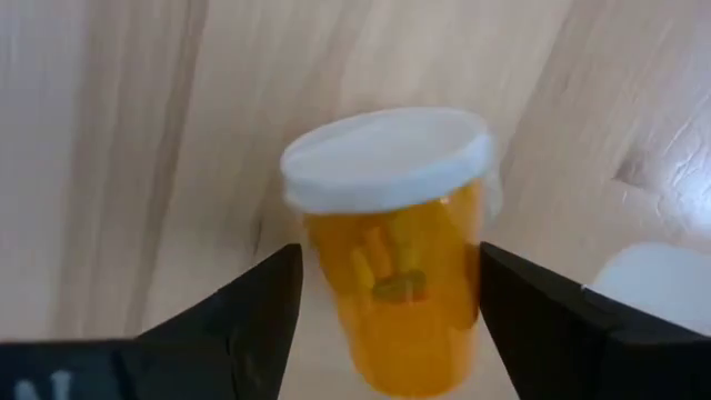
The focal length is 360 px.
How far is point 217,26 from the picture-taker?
0.08 metres

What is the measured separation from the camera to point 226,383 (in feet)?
0.20

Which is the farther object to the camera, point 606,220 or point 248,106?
point 606,220

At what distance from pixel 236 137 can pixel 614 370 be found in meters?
0.09

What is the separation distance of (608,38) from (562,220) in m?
0.06

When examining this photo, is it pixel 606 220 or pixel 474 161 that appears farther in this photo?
pixel 606 220

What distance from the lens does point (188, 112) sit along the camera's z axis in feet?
0.29

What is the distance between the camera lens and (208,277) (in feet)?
0.34

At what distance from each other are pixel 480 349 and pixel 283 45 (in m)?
0.13

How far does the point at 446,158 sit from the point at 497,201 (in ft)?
0.15

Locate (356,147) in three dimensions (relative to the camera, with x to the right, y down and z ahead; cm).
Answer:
(0.0, -1.3, 8.9)

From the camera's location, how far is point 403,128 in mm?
92

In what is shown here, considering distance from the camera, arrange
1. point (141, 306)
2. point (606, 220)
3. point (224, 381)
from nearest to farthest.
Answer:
point (224, 381) → point (141, 306) → point (606, 220)

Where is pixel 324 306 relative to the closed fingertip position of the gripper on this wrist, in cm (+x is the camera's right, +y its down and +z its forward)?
(-2.0, 1.6, 0.8)

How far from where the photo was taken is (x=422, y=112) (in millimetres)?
98

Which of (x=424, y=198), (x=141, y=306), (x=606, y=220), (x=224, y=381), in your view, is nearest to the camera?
(x=224, y=381)

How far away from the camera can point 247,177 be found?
0.319 ft

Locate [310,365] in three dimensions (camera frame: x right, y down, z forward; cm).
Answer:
(-1.5, 5.8, 12.4)

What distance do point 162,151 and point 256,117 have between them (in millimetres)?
25

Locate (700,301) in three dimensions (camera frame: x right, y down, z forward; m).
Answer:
(0.155, 0.046, 0.159)

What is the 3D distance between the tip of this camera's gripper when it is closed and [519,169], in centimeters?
5.2

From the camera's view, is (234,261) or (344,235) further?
(234,261)

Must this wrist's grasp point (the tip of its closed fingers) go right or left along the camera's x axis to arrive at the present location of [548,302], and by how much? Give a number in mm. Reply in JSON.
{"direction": "right", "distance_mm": 27}

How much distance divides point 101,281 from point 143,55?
6.3 centimetres

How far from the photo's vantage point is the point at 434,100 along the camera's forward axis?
101mm

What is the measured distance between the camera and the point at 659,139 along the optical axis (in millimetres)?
123

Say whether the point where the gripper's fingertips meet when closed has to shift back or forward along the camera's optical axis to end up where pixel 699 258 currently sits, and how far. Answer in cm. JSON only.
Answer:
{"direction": "forward", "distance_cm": 3.9}
